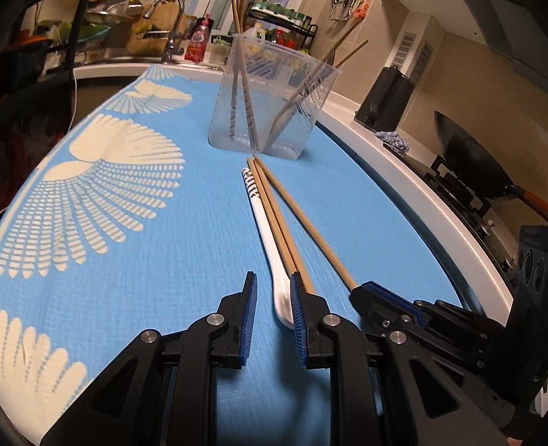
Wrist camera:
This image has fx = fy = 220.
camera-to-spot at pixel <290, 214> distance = 8.5 inches
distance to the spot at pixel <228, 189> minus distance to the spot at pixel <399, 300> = 3.5 inches
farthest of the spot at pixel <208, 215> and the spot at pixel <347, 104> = the spot at pixel <347, 104>
